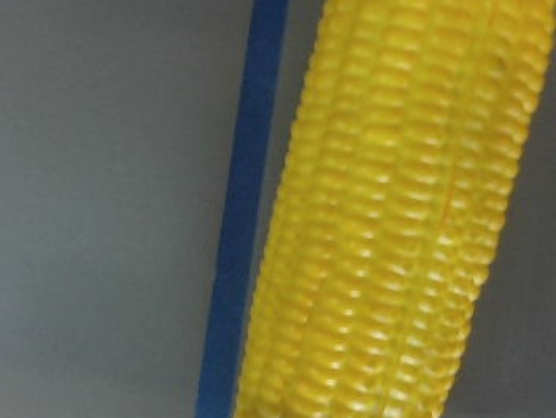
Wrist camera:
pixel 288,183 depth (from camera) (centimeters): 17.7
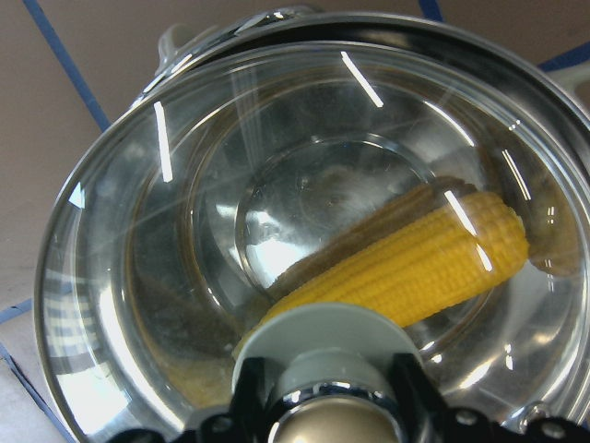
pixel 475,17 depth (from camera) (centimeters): 25.5
